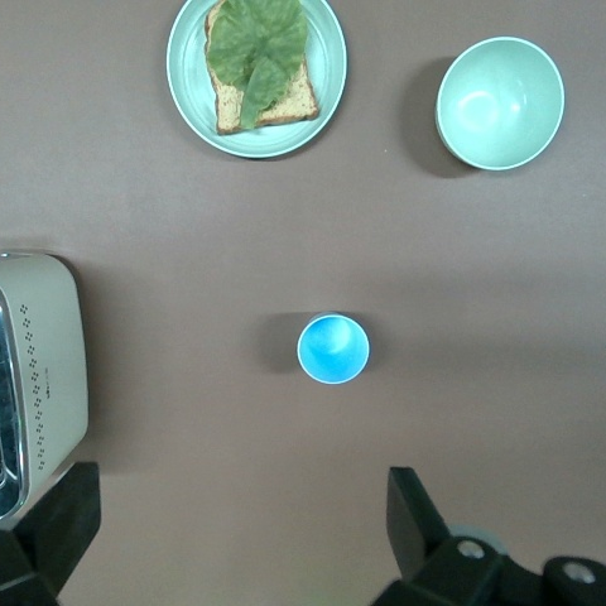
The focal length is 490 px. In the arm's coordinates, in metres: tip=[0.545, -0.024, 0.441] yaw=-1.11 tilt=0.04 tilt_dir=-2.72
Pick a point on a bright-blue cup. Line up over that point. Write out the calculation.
Bright-blue cup: pixel (333, 349)
Spot straight below the gripper: (267, 312)
Error right in the picture: about 0.079 m
Error up in the picture: about -0.045 m
Picture right, in the arm's axes = (cos(yaw), sin(yaw)) = (cos(-1.11), sin(-1.11)) = (0.445, -0.896)
Picture up, in the arm's axes = (-sin(yaw), cos(yaw)) = (0.896, 0.445)
Move = error right * picture right + error up * picture up = 0.079 * (0.445, -0.896) + (-0.045) * (0.896, 0.445) = (-0.005, -0.091) m
Goal = tip + move = (0.545, -0.024) + (-0.005, -0.091) = (0.540, -0.115) m
Length of the move = sqrt((-0.005)^2 + (-0.091)^2) = 0.091 m
Lined up before moving (within 0.02 m)? 0.091 >= 0.02, so no
